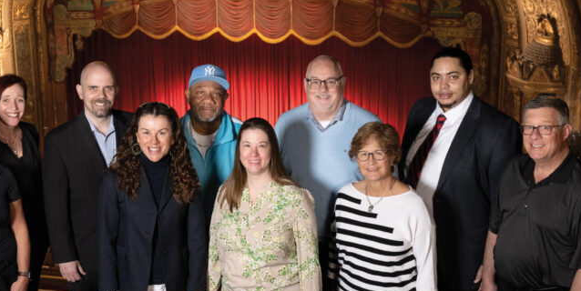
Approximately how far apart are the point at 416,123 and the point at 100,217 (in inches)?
59.4

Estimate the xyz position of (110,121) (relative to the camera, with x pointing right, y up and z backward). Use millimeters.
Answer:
(-829, 111, -4692)

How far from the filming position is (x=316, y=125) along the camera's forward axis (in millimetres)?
4703

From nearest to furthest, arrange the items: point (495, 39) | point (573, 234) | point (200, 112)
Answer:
point (573, 234), point (200, 112), point (495, 39)

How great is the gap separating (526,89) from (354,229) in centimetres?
1085

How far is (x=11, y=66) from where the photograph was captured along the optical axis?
55.0 ft

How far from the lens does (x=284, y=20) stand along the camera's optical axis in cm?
1756

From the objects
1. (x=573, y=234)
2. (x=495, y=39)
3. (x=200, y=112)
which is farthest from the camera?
(x=495, y=39)

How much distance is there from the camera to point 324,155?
4.68 meters

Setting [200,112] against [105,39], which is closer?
[200,112]

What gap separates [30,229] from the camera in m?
4.75

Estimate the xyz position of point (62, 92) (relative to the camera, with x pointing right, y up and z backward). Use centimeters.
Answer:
(-398, 93, -1770)

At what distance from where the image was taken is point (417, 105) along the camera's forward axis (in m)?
4.73

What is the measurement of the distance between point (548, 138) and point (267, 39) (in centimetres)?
1408

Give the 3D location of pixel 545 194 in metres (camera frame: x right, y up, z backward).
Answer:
(0.96, -0.18, -3.94)

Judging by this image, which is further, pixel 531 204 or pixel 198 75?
pixel 198 75

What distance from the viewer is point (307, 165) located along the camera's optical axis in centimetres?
473

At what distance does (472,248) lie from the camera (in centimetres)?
445

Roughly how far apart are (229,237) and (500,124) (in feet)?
4.17

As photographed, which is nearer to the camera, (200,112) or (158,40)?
(200,112)

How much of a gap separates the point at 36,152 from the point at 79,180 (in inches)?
11.6

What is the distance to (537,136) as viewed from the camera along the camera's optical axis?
388 cm

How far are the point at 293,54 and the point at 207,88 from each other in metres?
13.7
